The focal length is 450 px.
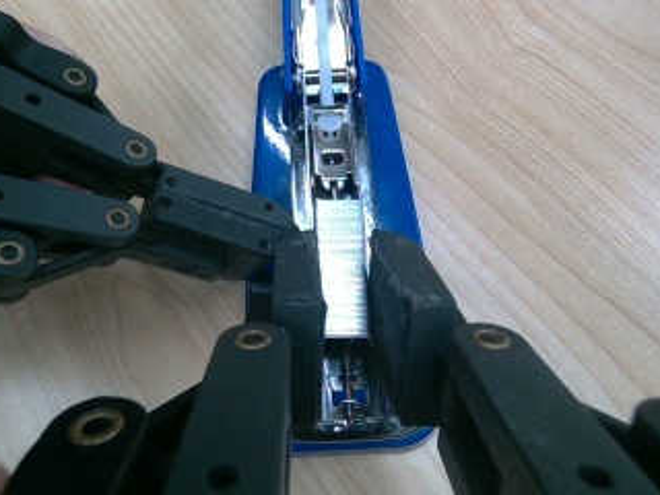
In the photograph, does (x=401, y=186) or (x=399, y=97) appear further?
(x=399, y=97)

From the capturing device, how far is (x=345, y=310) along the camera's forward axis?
0.301 feet

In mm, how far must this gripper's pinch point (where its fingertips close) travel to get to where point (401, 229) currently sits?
37

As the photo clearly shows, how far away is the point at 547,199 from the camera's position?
0.160 metres

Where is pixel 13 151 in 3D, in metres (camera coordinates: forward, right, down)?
(0.101, -0.075, -0.023)

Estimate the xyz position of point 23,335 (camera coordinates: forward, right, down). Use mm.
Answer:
(141, -100, 29)

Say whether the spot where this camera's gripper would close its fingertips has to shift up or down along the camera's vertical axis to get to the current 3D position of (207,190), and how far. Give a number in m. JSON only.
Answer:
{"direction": "up", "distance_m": 0.021}

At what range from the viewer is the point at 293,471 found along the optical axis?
130 mm

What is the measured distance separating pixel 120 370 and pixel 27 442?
0.033 meters

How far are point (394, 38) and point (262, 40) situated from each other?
5.5 cm

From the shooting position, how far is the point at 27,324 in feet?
0.468

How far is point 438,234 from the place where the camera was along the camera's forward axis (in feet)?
0.510

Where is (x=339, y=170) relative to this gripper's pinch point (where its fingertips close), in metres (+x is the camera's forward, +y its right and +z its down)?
(0.004, -0.001, -0.027)

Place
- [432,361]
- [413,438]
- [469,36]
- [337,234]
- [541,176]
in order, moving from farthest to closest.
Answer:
[469,36], [541,176], [413,438], [337,234], [432,361]

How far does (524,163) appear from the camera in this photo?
0.542 feet

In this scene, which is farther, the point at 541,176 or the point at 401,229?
the point at 541,176

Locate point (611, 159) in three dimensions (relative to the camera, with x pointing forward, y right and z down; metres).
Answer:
(0.166, 0.102, -0.032)

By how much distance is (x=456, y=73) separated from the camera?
17.9 cm

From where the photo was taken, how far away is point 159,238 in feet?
0.351

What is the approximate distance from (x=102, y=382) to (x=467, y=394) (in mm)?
119

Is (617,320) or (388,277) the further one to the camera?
(617,320)

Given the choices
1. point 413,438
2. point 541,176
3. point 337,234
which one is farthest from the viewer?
point 541,176

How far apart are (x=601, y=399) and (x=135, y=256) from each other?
0.139 m

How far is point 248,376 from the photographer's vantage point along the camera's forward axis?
61mm

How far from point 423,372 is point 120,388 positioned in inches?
4.09

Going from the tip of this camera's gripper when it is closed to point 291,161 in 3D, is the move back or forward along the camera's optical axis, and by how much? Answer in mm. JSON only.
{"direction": "forward", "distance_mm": 26}

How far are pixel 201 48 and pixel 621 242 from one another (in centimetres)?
17.4
